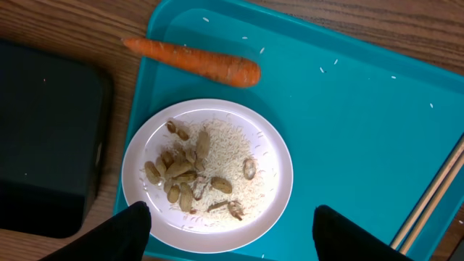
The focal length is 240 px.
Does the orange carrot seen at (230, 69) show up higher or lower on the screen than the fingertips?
Higher
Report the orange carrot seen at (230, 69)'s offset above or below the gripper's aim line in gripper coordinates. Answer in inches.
Up 1.0 inches
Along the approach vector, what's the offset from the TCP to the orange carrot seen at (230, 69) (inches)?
6.0 inches
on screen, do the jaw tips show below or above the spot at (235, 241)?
Above
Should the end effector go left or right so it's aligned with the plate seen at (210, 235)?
Left
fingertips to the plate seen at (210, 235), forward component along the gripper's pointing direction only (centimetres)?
13.3 centimetres
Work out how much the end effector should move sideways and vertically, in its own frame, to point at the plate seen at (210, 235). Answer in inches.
Left 1.1 inches, then down 6.8 inches
